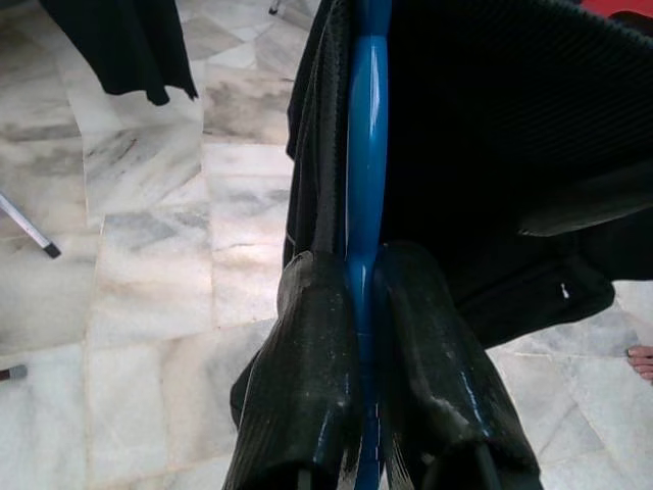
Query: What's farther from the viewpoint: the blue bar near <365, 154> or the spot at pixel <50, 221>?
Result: spot at pixel <50, 221>
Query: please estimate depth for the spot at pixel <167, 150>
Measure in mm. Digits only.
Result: 1141
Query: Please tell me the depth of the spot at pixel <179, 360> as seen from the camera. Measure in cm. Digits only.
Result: 84
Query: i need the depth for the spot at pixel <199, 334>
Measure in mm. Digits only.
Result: 870
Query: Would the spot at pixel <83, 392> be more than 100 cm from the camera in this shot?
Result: No.
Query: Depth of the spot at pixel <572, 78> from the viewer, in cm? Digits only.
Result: 8
